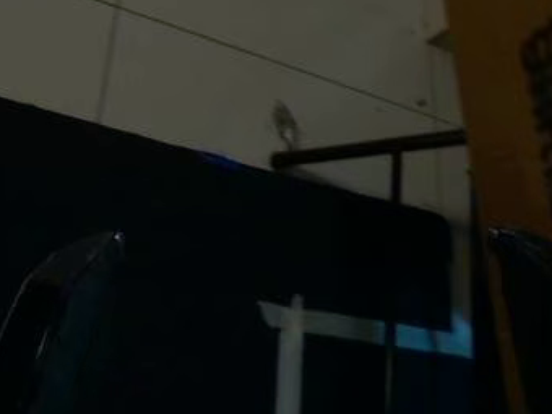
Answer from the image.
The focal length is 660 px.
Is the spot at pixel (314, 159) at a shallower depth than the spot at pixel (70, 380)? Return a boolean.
false
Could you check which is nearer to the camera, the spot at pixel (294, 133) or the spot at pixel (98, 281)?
the spot at pixel (98, 281)
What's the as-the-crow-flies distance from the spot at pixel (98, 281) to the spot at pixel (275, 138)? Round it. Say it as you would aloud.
thirty-seven inches
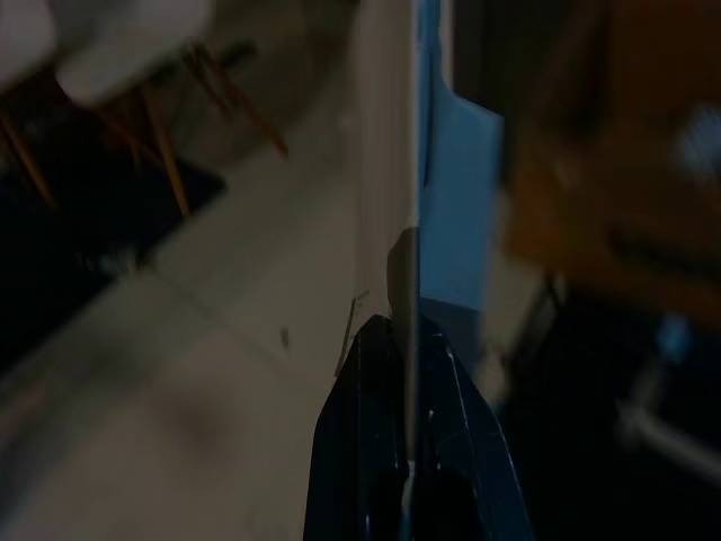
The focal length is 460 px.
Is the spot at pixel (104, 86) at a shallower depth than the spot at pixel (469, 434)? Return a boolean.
false
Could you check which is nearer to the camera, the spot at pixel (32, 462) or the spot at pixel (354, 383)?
the spot at pixel (354, 383)
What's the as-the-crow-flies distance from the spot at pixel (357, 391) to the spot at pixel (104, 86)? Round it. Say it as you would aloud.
forty inches
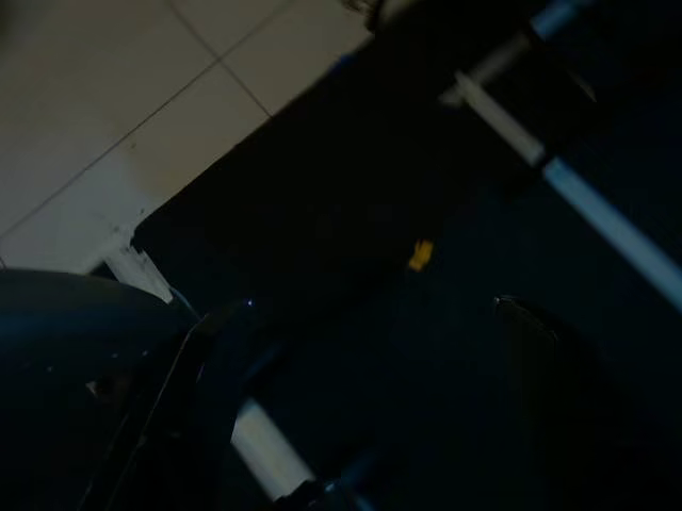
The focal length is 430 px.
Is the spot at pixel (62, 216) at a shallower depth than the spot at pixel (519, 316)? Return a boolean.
false
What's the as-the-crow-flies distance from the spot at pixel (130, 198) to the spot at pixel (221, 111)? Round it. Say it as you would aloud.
ten inches
